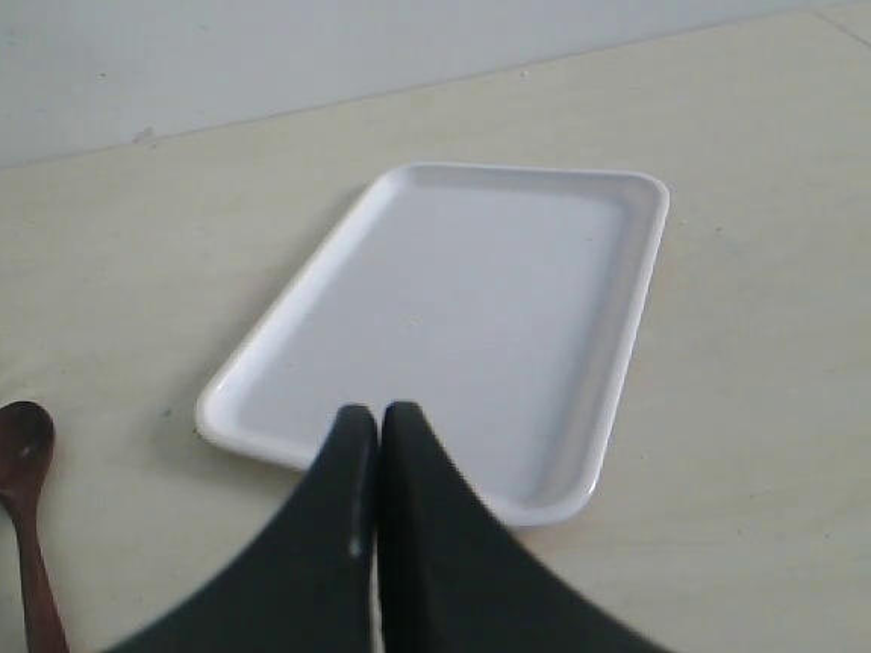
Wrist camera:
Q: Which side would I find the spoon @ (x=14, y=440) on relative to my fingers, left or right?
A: left
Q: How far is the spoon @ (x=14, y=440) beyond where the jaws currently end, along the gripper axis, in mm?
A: 225 millimetres
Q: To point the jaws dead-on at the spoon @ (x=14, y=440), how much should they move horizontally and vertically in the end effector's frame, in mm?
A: left: 183 millimetres; down: 147 millimetres
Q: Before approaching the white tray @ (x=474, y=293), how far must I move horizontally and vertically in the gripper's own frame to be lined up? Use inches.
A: right: 2.2 inches; down: 3.7 inches
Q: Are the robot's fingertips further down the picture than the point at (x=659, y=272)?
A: yes
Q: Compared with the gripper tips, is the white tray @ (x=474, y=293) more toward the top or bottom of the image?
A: top
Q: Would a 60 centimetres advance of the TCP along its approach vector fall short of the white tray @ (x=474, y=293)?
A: no
